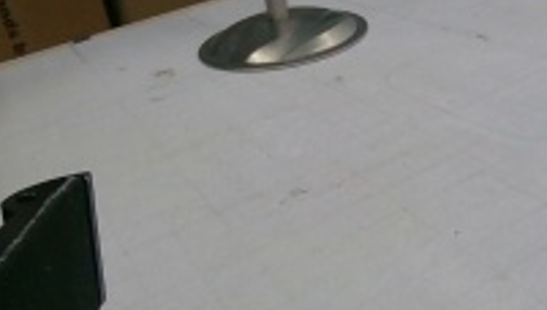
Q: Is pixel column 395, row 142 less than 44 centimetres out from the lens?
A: yep
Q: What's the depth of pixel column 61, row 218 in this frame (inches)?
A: 4 inches
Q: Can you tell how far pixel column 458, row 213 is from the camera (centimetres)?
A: 26 centimetres
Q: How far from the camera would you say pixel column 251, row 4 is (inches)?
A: 26 inches
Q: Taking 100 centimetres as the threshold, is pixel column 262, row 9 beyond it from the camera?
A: nope
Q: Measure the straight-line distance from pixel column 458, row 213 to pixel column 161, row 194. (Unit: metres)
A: 0.15 metres
